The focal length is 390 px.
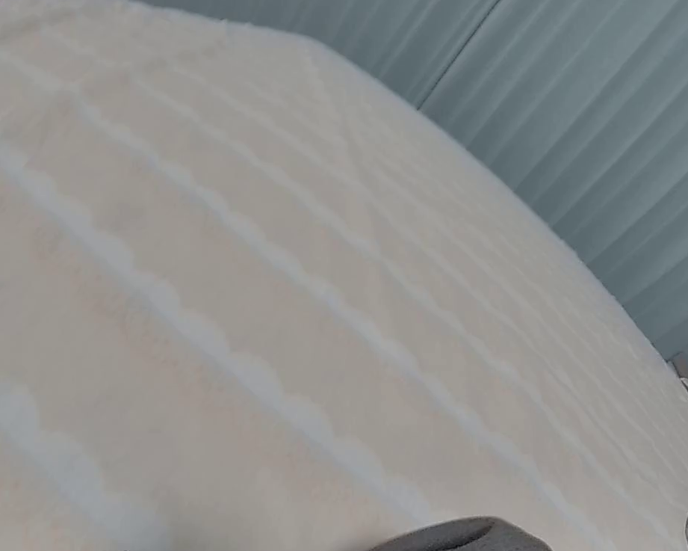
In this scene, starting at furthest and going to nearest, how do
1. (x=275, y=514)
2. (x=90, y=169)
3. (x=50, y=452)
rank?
(x=90, y=169)
(x=275, y=514)
(x=50, y=452)

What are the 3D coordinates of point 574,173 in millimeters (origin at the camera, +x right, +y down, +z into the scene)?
(752, -362, 1201)

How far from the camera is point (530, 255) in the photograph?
23.21 inches

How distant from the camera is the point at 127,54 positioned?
327 mm

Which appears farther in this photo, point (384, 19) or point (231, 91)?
point (384, 19)

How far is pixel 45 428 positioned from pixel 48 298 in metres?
0.05

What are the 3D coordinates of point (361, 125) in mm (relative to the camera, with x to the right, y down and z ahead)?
(25, -206, 537)

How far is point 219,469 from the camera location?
114 mm

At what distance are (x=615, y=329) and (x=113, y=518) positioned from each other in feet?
2.80

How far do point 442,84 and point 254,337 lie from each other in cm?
134.1

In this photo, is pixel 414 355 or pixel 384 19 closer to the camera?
pixel 414 355

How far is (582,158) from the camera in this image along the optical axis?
1177 mm

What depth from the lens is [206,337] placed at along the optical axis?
15.1 cm

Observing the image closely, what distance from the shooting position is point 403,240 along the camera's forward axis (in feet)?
1.07

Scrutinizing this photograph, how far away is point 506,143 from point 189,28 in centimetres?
105.7

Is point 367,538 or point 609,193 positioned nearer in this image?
point 367,538

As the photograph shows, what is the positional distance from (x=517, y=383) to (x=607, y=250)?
124.8cm

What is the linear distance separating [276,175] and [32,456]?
241mm

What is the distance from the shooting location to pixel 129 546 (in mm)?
81

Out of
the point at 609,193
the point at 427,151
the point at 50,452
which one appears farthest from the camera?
the point at 609,193

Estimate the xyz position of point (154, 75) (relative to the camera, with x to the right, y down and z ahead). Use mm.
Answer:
(-162, -186, 315)

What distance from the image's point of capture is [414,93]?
4.304 ft

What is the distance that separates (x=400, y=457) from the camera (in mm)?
161
